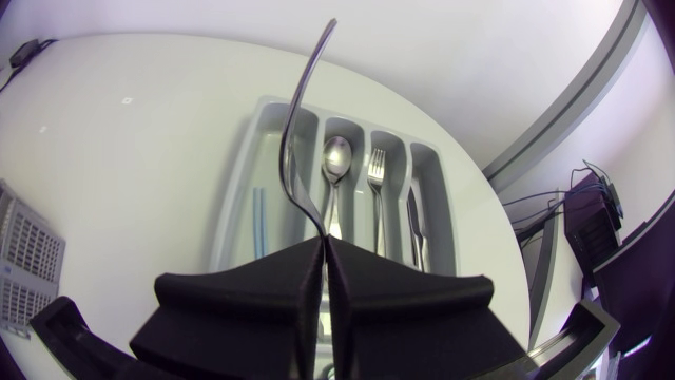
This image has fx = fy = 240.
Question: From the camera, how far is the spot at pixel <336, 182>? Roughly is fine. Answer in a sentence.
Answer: The distance between the lens and the spot at pixel <336, 182> is 33cm.

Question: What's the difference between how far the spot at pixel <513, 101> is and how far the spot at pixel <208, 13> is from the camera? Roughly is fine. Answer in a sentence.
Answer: The additional distance from the camera to the spot at pixel <513, 101>, beyond the spot at pixel <208, 13>, is 11cm.

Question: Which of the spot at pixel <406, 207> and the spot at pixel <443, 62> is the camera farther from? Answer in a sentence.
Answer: Between the spot at pixel <406, 207> and the spot at pixel <443, 62>, the object deeper in the scene is the spot at pixel <443, 62>.

